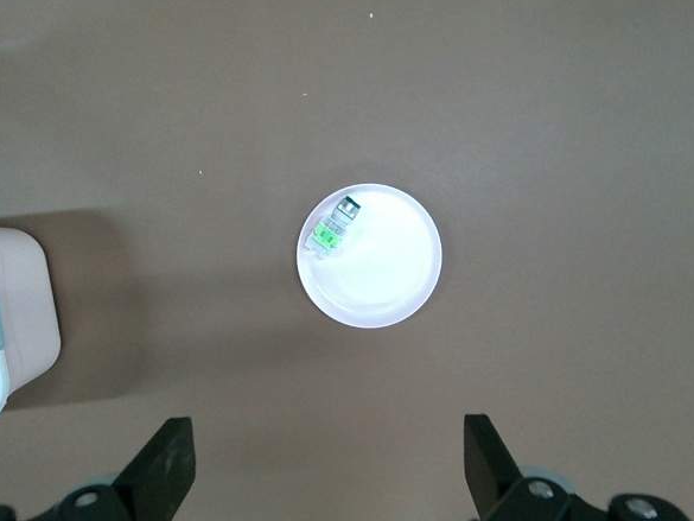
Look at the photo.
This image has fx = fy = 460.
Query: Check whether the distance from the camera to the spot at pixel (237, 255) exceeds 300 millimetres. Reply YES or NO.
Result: YES
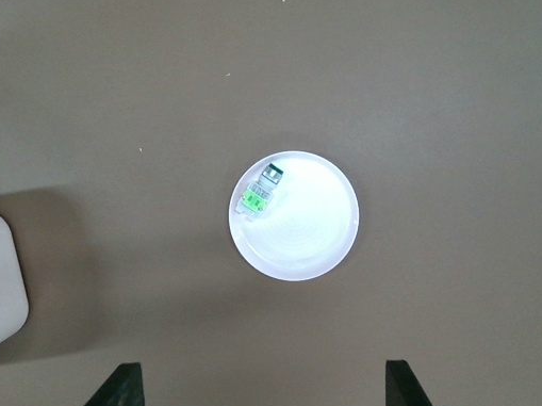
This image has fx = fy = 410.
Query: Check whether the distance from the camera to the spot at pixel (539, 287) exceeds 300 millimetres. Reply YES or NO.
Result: YES
